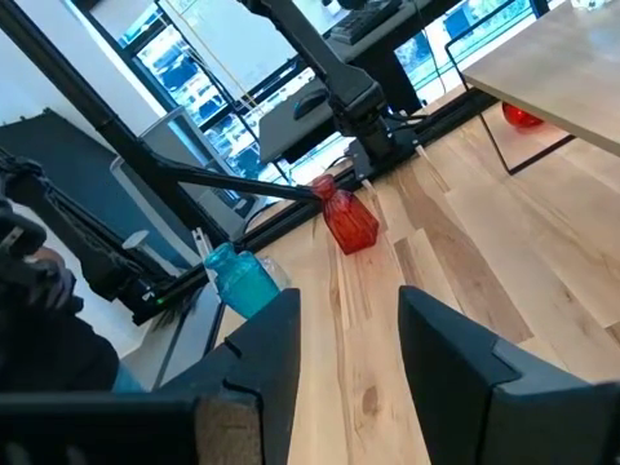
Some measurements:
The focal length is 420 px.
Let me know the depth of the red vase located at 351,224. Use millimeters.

589 mm

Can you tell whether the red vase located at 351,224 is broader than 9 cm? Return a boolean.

false

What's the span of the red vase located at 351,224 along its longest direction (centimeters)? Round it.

12 cm

